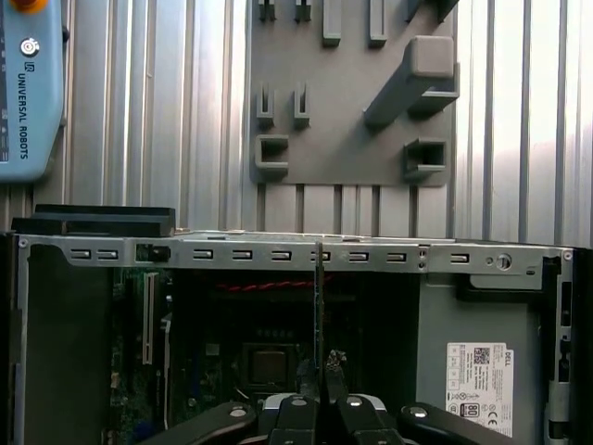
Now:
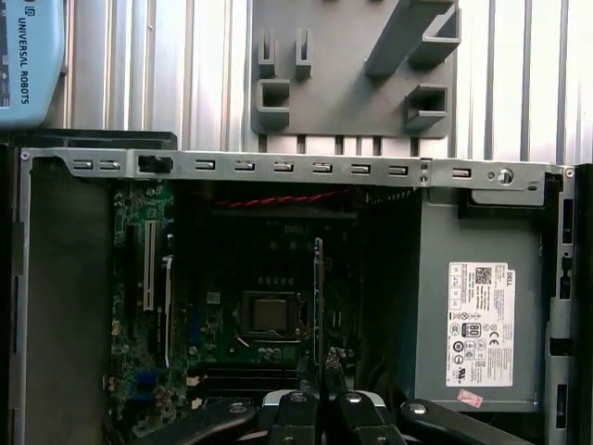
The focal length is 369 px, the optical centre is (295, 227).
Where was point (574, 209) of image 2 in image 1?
[572, 291]
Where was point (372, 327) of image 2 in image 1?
[371, 381]
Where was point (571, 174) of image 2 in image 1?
[569, 257]
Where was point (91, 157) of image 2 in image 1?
[89, 246]
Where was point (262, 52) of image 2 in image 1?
[261, 104]
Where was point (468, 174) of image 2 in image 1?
[466, 259]
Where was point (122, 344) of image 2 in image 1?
[121, 396]
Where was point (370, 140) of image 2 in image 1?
[369, 189]
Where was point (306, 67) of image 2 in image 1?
[304, 119]
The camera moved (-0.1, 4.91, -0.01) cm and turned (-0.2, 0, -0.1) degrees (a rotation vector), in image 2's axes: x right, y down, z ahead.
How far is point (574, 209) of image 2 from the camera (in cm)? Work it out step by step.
In image 1: (572, 291)
Lens distortion: small
Corrected for the turn = (572, 291) rotated by (0.2, 0, 0.1) degrees = (572, 290)
Parallax in y = 290 − 209 = 81 px
Pixels from centre = 290 − 227 = 63 px
Depth = (focal length × move down − pixels from centre × move ahead) ÷ parallax = (369 × 4.91 − 63 × (-0.01)) ÷ 81 = (1811.79 − (-0.63)) ÷ 81 = 1812.42 ÷ 81 = 22.4 cm
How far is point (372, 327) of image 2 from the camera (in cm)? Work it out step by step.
In image 1: (371, 381)
Lens distortion: small
Corrected for the turn = (371, 381) rotated by (0.2, 0, 0.1) degrees = (371, 380)
Parallax in y = 380 − 327 = 53 px
Pixels from centre = 380 − 227 = 153 px
Depth = (focal length × move down − pixels from centre × move ahead) ÷ parallax = (369 × 4.91 − 153 × (-0.01)) ÷ 53 = (1811.79 − (-1.53)) ÷ 53 = 1813.32 ÷ 53 = 34.2 cm
